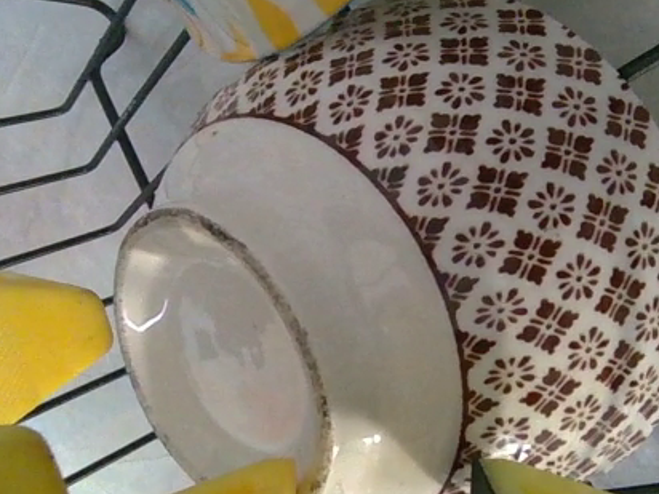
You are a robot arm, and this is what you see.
[request] Tell me if the point at (546, 334) is beyond 60 mm from the camera. Answer yes or no.
[reply] yes
[request] Is the point at (107, 106) at less than 400 mm from the camera? Answer yes or no.
[reply] yes
[request] Please compute the straight-line distance between the point at (490, 461) and the point at (546, 334). Answer in a sentence.
[reply] In the real scene, the point at (490, 461) and the point at (546, 334) are separated by 19 mm, point to point.
[request] Would you say the point at (571, 485) lies more than 120 mm from where the camera is? Answer yes or no.
[reply] no
[request] Estimate depth: the point at (464, 167). Answer in a sentence.
[reply] From the viewpoint of this photo, the point at (464, 167) is 81 mm away.
